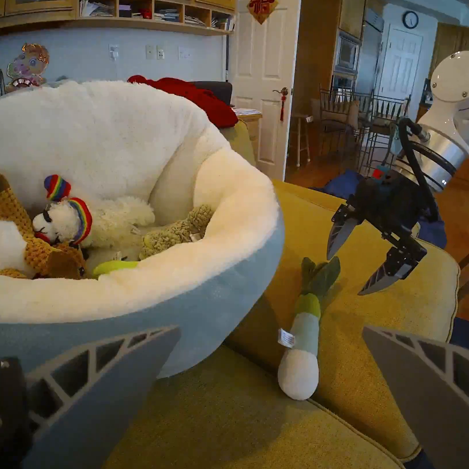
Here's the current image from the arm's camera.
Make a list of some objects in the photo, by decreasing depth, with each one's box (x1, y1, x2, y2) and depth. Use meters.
white door: [378, 27, 422, 99]; 4.220 m
wooden cabinet: [429, 24, 462, 77]; 4.039 m
round wall clock: [402, 10, 419, 29]; 3.876 m
red cloth: [127, 75, 238, 128]; 0.866 m
green plush toy: [139, 205, 213, 259]; 0.419 m
white plush dog toy: [33, 175, 155, 251]; 0.363 m
green leek plush toy: [278, 257, 340, 400]; 0.349 m

